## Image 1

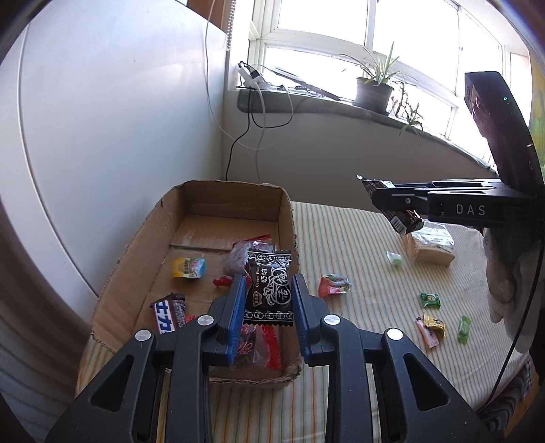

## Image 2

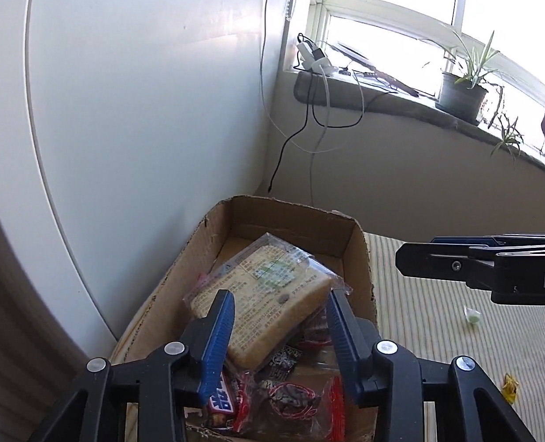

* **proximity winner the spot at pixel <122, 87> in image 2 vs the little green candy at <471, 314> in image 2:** the spot at pixel <122, 87> in image 2
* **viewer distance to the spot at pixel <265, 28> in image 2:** 41.8 cm
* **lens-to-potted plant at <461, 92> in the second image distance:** 53.1 cm
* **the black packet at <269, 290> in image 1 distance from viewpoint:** 12.1 cm
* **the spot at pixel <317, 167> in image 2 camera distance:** 68.1 cm
